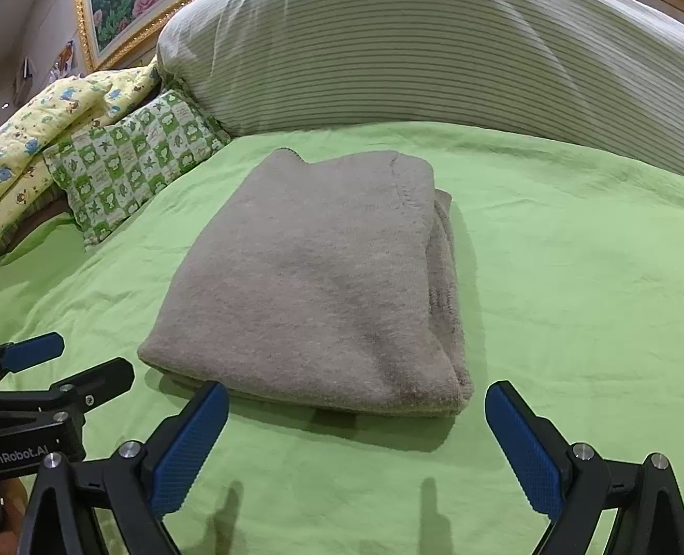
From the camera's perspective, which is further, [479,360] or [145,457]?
[479,360]

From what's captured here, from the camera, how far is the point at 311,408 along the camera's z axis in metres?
0.191

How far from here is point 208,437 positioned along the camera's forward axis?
0.307 ft

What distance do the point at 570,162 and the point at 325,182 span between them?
1.085ft

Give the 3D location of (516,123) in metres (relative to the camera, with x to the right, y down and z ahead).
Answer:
(0.240, -0.221, 0.362)

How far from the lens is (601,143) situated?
310 millimetres

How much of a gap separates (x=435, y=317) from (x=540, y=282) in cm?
12.4

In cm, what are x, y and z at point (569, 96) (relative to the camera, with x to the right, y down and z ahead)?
(29.9, -25.1, 29.6)

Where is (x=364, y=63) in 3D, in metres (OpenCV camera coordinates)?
(0.028, -0.310, 0.386)

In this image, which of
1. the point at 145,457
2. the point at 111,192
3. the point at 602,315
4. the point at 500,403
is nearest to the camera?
the point at 145,457

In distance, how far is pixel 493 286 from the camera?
0.240m

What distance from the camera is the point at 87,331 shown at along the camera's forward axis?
0.293 metres

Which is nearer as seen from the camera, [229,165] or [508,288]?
[508,288]

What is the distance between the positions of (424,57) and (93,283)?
559 mm

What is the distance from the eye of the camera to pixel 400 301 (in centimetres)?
17.2

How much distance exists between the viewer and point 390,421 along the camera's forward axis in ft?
0.582

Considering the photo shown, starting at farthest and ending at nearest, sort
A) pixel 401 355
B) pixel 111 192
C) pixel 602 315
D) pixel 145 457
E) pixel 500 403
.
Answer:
pixel 111 192
pixel 602 315
pixel 401 355
pixel 500 403
pixel 145 457

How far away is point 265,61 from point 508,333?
0.513 m

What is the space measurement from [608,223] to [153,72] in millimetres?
833

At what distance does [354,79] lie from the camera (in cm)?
40.9

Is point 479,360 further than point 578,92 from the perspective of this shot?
No

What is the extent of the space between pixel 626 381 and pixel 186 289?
13.01 inches

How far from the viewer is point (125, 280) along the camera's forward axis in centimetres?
34.4
